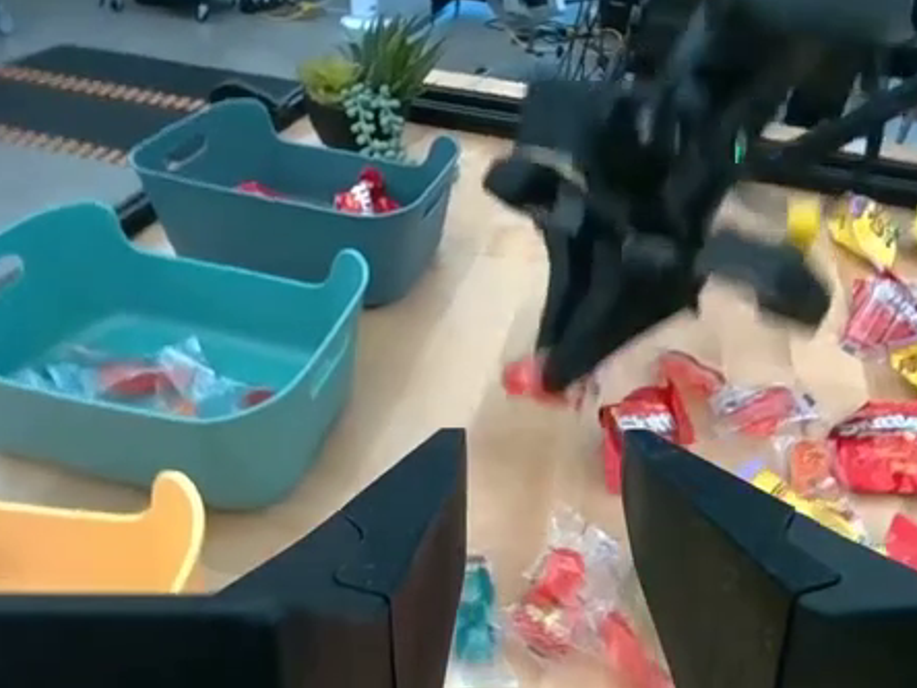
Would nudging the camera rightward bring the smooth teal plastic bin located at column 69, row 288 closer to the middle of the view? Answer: no
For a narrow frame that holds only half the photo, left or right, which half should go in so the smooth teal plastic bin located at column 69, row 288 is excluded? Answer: right
